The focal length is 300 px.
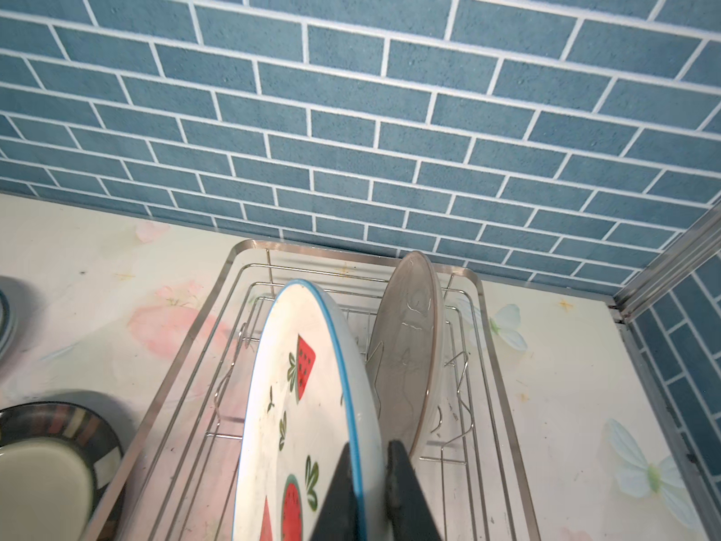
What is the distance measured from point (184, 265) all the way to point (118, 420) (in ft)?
0.73

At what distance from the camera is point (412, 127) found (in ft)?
1.32

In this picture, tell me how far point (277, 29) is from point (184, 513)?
0.49 metres

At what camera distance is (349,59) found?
0.36 meters

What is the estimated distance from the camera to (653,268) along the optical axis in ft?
1.60

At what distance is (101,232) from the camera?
1.730ft

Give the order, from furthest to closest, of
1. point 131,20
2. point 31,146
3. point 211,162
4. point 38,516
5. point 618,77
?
1. point 31,146
2. point 211,162
3. point 131,20
4. point 618,77
5. point 38,516

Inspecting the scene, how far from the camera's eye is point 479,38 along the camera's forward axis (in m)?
0.33

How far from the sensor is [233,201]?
536 mm

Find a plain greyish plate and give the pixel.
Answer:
(407, 356)

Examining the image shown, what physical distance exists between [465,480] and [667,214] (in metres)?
0.45

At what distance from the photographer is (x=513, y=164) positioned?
414mm

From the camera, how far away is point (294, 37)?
35.7 cm

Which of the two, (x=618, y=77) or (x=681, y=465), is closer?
(x=618, y=77)

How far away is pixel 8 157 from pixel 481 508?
87.0 centimetres

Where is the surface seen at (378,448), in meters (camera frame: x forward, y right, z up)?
(0.079, 0.005, -0.044)

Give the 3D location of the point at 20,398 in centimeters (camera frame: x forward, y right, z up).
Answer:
(35.9, -39.3, -13.8)

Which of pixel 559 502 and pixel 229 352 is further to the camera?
pixel 229 352
